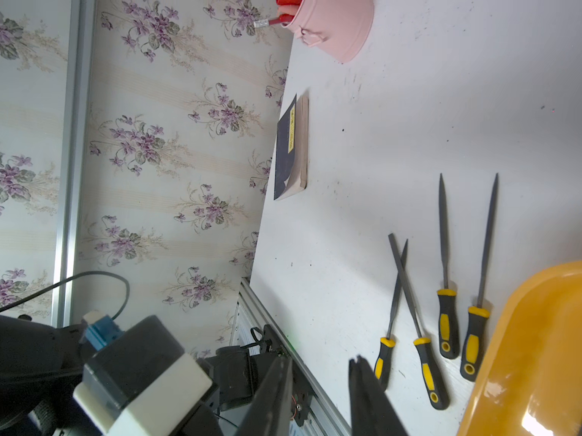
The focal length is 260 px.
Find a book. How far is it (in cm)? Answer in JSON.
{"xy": [291, 147], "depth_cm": 52.1}
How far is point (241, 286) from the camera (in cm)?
74.9
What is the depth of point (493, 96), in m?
0.245
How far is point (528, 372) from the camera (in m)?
0.195
